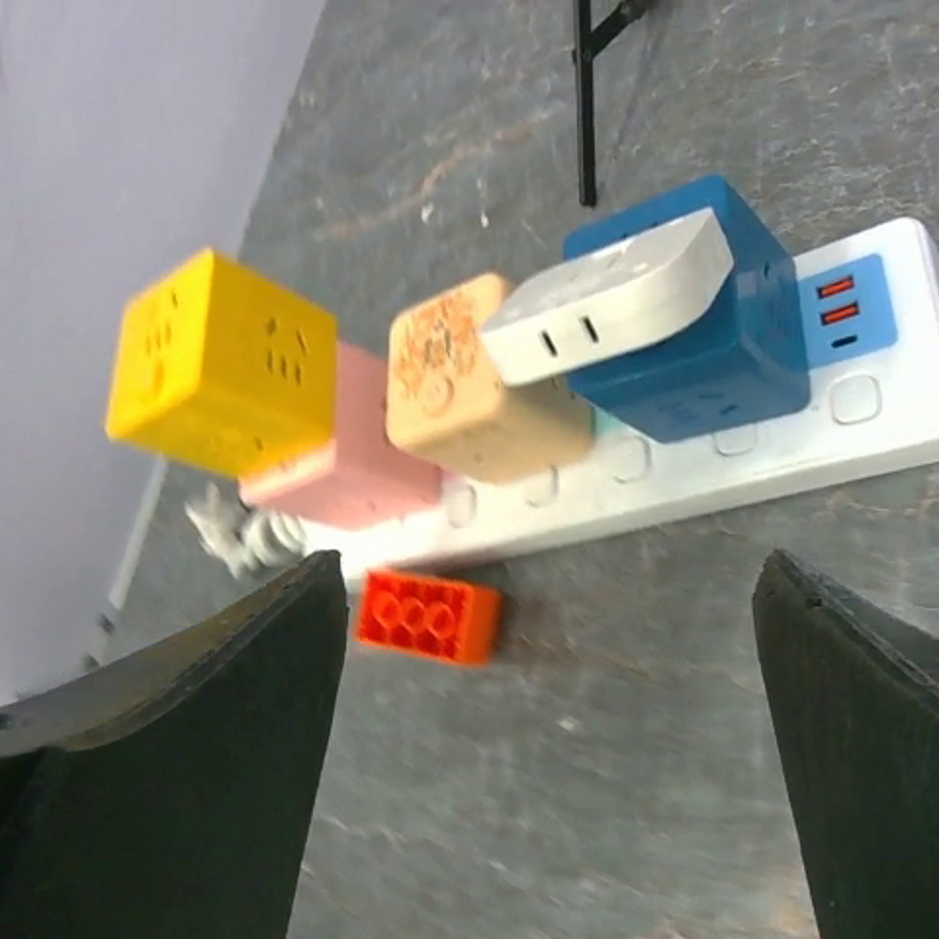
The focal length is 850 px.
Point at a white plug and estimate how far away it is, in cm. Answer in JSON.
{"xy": [617, 298], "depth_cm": 20.3}
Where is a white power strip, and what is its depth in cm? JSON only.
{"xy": [889, 419], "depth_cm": 26.3}
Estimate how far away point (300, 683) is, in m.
0.121
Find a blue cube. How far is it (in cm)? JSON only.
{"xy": [716, 380], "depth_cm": 25.4}
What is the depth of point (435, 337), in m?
0.306
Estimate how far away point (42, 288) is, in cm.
55.7
